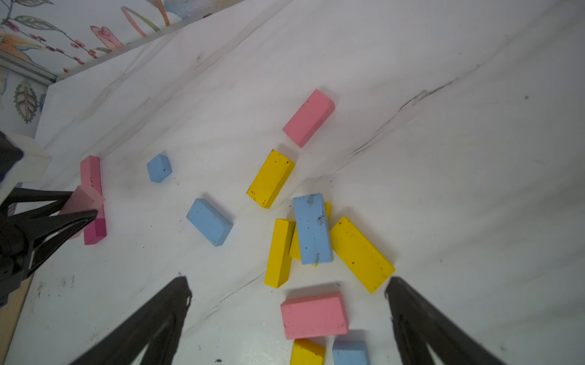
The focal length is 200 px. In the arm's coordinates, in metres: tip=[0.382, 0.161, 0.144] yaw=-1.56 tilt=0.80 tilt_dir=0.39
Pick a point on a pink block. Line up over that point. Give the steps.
Pink block: at (313, 315)
Going straight down, the gripper lands at: (325, 264)
Offset right in the picture: about -0.016 m
Offset up in the picture: about -0.046 m
Picture right, in the arm's axes = (cos(yaw), sin(yaw)) = (cos(-1.56), sin(-1.56)) = (0.011, -1.000)
Picture up, in the arm's axes = (-sin(yaw), cos(yaw)) = (1.000, 0.011)
Move = offset right * picture right + offset up * picture up = -0.016 * (0.011, -1.000) + (-0.046) * (1.000, 0.011) = (-0.046, 0.015) m
Goal = tip + move = (0.382, 0.161) + (-0.046, 0.015) = (0.336, 0.176) m
Distance to move = sqrt((-0.046)^2 + 0.015^2) = 0.048 m
Lined up already (within 0.02 m)? 0.048 >= 0.02, so no
